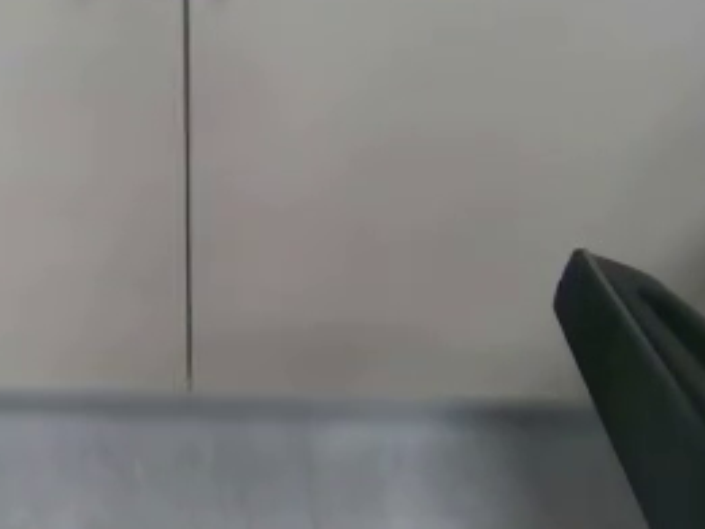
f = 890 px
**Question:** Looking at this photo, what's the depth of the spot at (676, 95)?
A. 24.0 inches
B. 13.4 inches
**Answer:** A

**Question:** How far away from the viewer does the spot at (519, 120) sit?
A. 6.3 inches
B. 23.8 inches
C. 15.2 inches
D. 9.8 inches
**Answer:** B

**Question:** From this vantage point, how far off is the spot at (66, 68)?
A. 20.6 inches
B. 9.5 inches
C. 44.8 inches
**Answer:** A

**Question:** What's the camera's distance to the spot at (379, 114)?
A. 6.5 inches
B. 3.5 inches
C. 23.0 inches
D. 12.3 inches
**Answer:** C

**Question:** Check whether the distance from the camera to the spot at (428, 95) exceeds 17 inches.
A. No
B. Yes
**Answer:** B

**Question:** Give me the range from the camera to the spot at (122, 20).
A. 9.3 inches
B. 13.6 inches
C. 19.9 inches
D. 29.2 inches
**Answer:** C

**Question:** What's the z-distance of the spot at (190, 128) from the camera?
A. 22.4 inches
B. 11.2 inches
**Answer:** A

